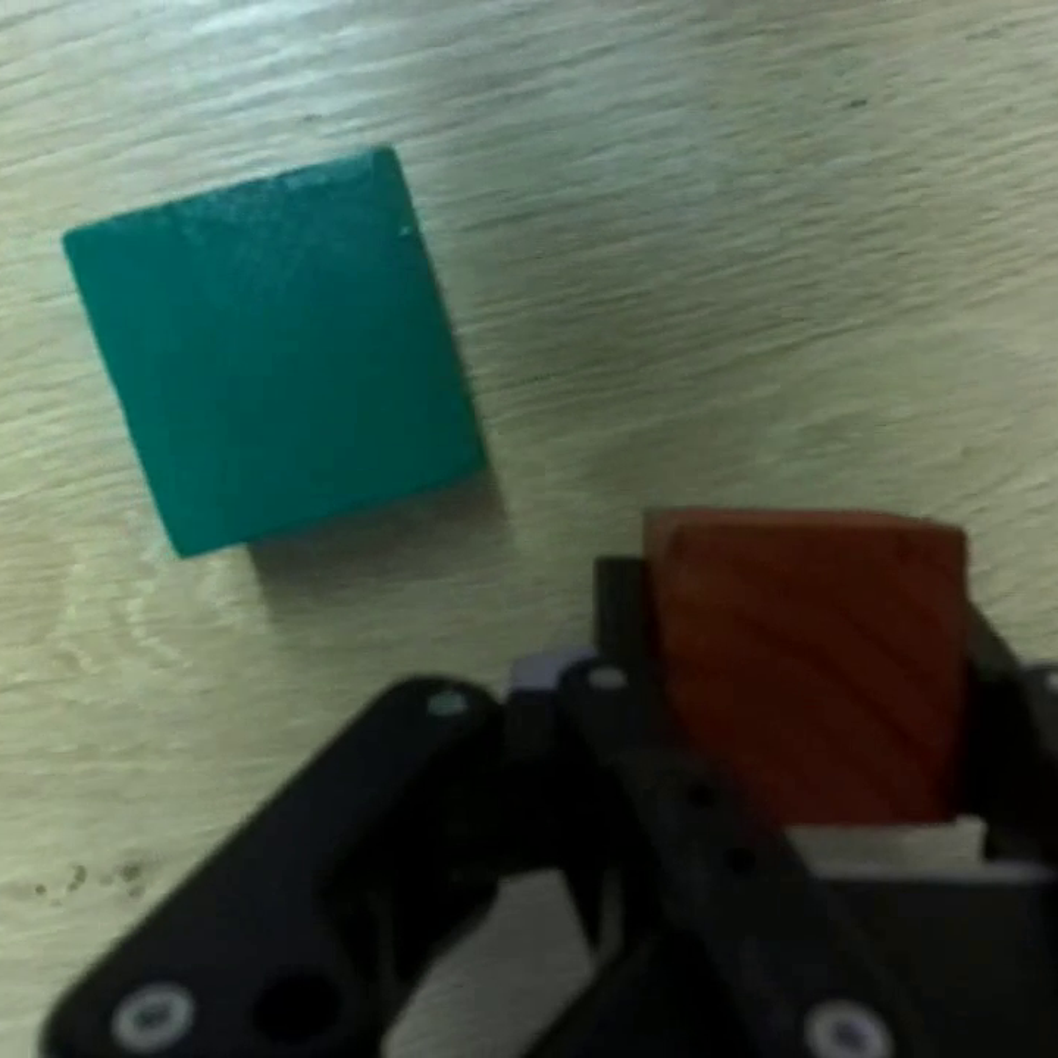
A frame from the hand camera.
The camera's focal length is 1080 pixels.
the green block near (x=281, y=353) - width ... 49 millimeters
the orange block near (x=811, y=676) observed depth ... 138 millimeters
